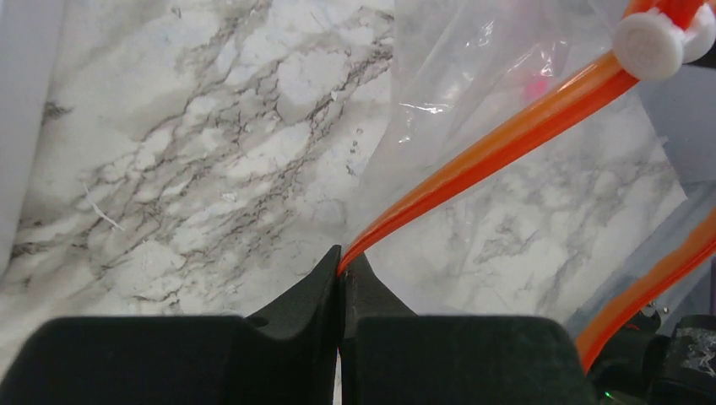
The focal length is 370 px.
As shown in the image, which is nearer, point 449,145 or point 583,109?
point 583,109

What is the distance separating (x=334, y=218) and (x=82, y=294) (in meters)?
0.179

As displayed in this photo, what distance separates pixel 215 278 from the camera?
0.866ft

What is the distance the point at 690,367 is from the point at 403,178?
0.872ft

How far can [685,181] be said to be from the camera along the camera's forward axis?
1.653ft

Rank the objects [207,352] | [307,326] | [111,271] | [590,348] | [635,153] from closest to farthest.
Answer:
[207,352] < [307,326] < [111,271] < [590,348] < [635,153]

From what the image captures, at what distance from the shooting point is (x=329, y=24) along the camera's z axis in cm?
31.7

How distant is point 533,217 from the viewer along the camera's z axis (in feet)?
1.238

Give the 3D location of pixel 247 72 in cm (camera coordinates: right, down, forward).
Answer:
(-8.9, -10.6, 28.7)

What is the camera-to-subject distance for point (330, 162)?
304mm

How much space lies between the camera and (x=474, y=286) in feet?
1.125

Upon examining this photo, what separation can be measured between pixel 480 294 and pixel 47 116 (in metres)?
0.364

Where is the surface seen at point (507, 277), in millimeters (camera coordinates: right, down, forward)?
(144, 69, 358)

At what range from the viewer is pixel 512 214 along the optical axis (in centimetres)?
36.8

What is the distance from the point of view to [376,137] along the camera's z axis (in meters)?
0.322

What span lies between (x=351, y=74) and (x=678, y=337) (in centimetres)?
35.1

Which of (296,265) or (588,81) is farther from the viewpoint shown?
(296,265)

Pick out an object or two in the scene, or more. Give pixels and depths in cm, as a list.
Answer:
- zipper [490, 143]: 9.8 cm
